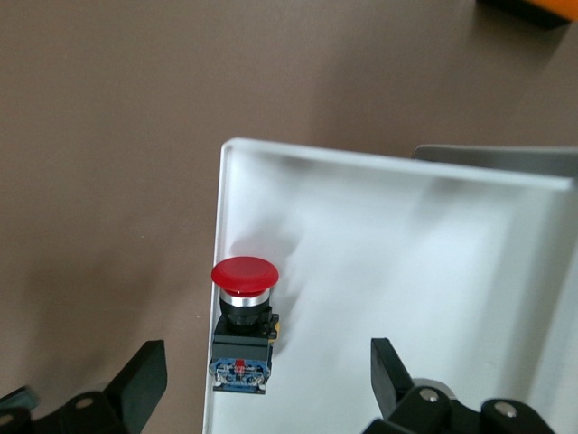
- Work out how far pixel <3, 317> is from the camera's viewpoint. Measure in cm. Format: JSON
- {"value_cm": 39.6}
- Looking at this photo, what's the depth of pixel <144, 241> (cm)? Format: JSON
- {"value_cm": 37.3}
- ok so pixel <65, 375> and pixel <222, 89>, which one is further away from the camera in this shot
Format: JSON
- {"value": "pixel <65, 375>"}
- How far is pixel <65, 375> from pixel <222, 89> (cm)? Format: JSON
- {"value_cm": 38.0}
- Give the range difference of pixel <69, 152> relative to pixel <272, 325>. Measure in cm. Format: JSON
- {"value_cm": 14.8}
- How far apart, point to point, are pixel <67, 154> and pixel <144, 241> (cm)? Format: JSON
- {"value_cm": 11.6}
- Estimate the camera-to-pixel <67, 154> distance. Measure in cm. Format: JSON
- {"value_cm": 35.0}
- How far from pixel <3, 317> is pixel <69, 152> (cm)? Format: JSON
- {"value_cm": 21.4}
